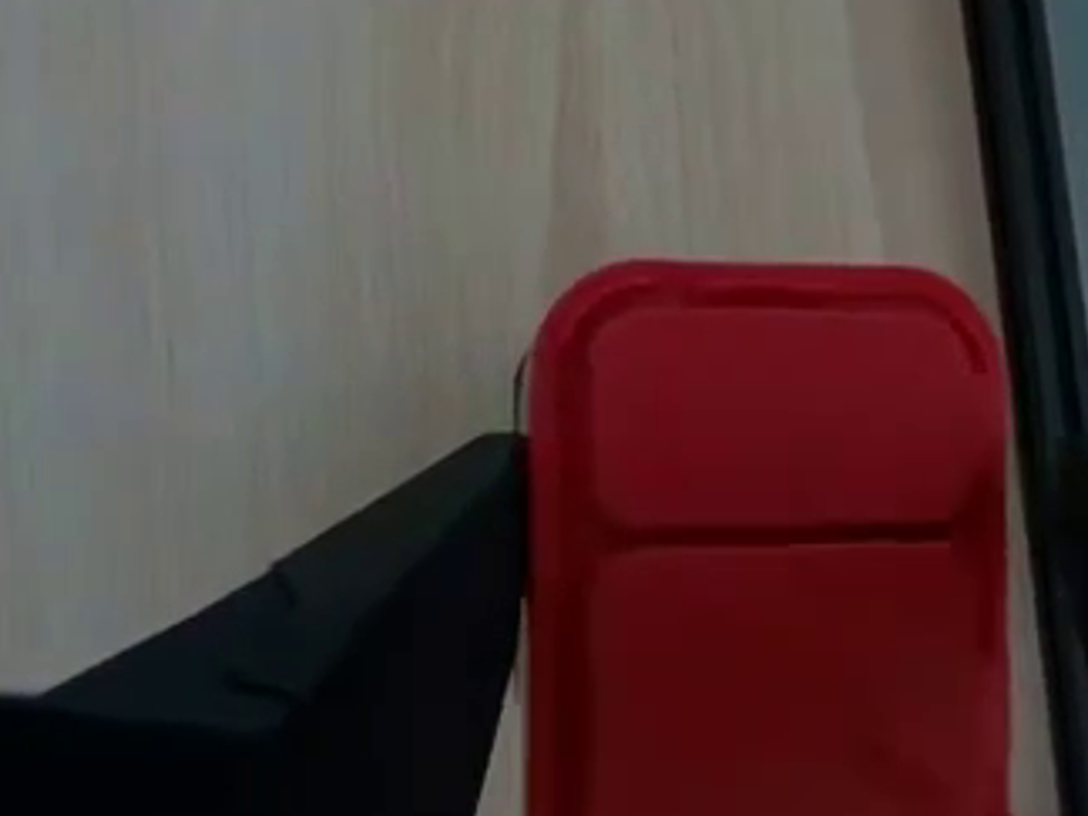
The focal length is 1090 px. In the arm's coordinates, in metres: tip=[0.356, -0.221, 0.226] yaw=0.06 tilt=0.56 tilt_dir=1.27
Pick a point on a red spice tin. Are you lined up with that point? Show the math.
Red spice tin: pixel (763, 562)
Spot straight below the gripper: (796, 475)
Gap right in the picture ≈ -0.004 m
Gap up in the picture ≈ -0.008 m
Picture right, in the arm's axes = (cos(yaw), sin(yaw)) = (cos(0.06), sin(0.06)) = (0.998, 0.060)
Picture up, in the arm's axes = (-sin(yaw), cos(yaw)) = (-0.060, 0.998)
Move = gap right · picture right + gap up · picture up = -0.004 · (0.998, 0.060) + (-0.008) · (-0.060, 0.998) = (-0.004, -0.008) m
New position = tip + move = (0.356, -0.221) + (-0.004, -0.008) = (0.352, -0.229) m
Length of the move = √((-0.004)² + (-0.008)²) = 0.009 m
Lined up (within 0.02 m)? 0.009 < 0.02, so yes
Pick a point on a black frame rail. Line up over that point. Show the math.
Black frame rail: pixel (1035, 189)
Spot straight below the gripper: (796, 475)
Gap right in the picture ≈ 0.139 m
Gap up in the picture ≈ 0.086 m
Picture right, in the arm's axes = (cos(yaw), sin(yaw)) = (cos(0.06), sin(0.06)) = (0.998, 0.060)
Picture up, in the arm's axes = (-sin(yaw), cos(yaw)) = (-0.060, 0.998)
Move = gap right · picture right + gap up · picture up = 0.139 · (0.998, 0.060) + 0.086 · (-0.060, 0.998) = (0.134, 0.094) m
New position = tip + move = (0.356, -0.221) + (0.134, 0.094) = (0.490, -0.127) m
Length of the move = √(0.134² + 0.094²) = 0.164 m
Lined up already (within 0.02 m)? 0.164 ≥ 0.02, so no
